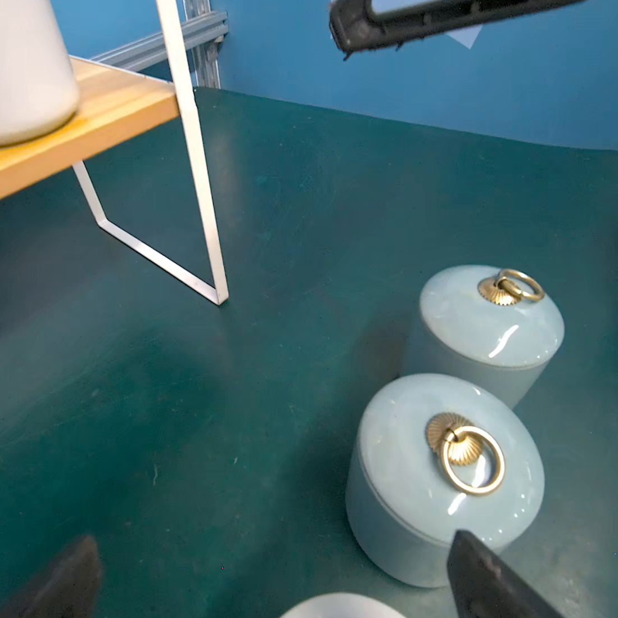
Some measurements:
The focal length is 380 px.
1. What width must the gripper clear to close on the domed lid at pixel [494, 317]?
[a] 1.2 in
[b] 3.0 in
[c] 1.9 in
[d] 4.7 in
c
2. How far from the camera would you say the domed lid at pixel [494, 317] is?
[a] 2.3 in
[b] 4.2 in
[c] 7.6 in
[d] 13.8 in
c
